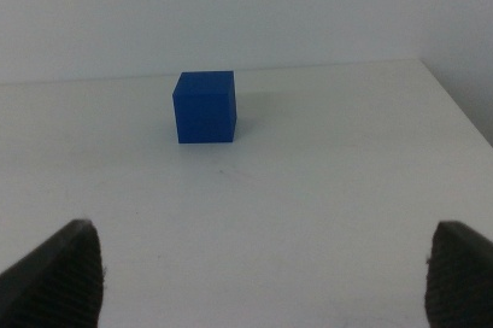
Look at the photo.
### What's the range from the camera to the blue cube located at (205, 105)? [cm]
47.4 cm.

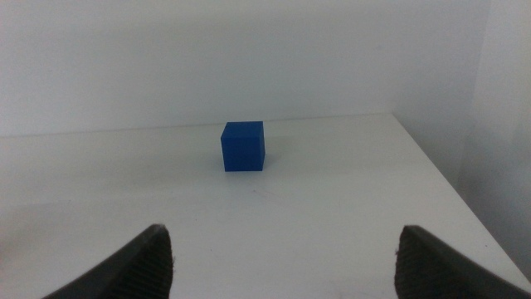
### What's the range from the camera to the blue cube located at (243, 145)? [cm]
47.5 cm.

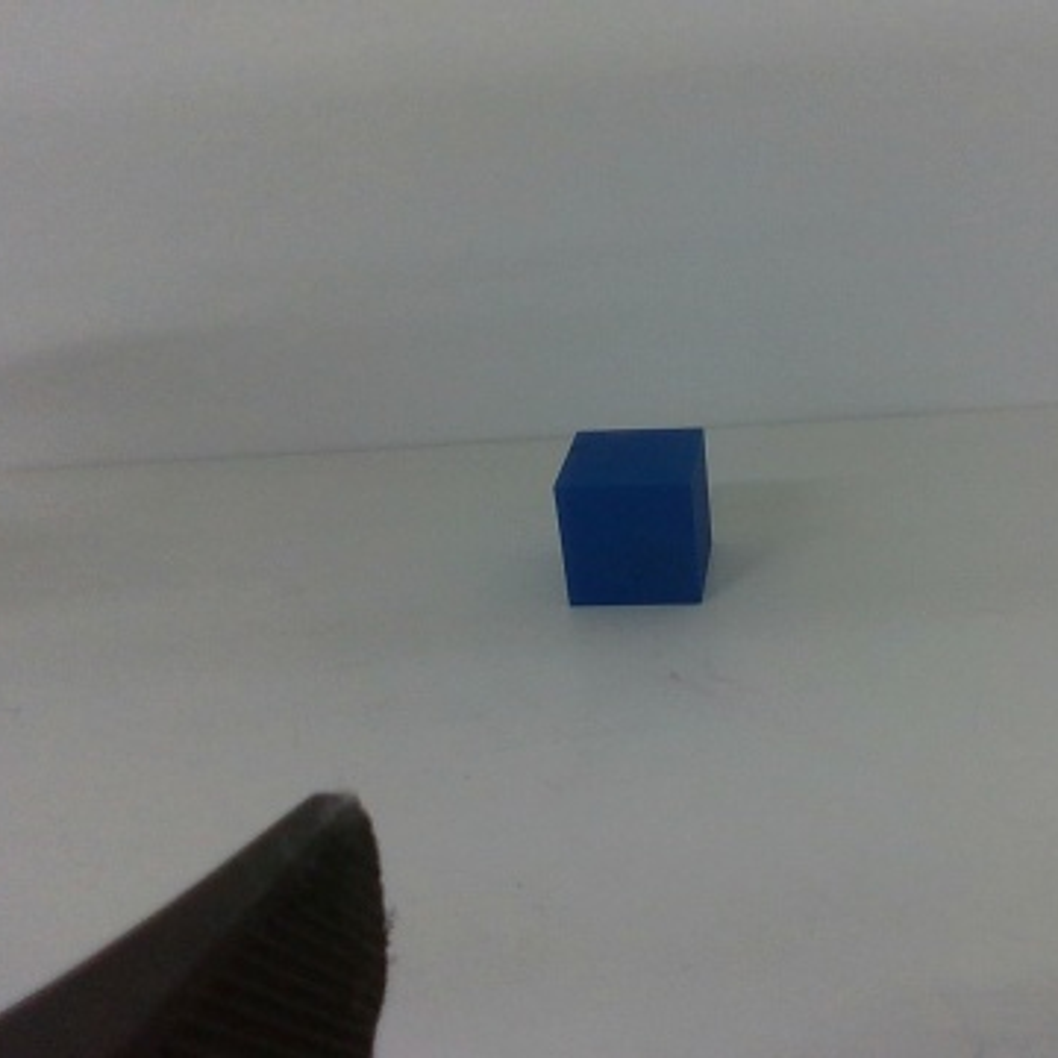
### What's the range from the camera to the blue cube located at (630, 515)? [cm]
47.4 cm.

